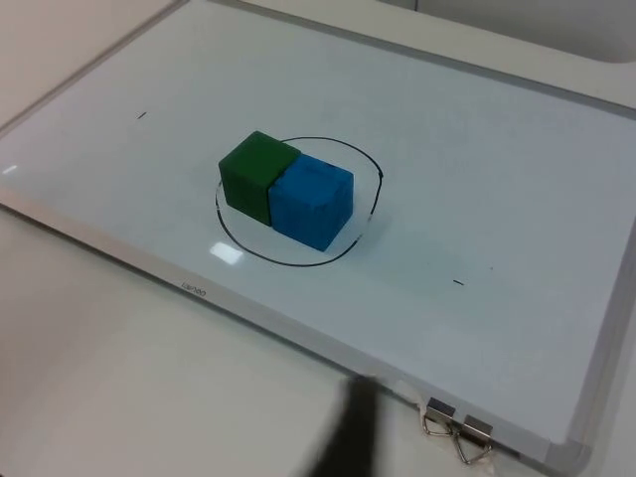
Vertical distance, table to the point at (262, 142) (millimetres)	55
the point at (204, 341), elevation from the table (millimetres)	0
